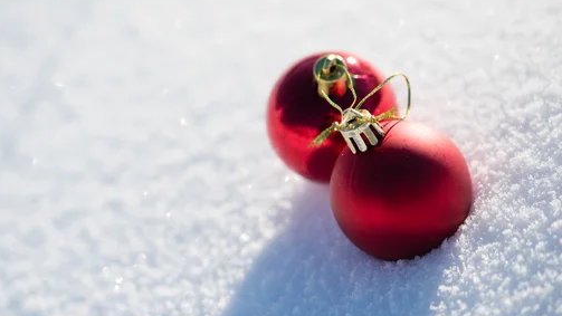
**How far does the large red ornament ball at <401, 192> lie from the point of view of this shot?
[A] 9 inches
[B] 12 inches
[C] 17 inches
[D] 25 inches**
C

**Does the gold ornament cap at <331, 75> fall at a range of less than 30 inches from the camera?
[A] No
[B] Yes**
B

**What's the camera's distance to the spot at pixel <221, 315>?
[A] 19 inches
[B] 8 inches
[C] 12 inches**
A

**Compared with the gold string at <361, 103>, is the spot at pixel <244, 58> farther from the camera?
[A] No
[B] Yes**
B

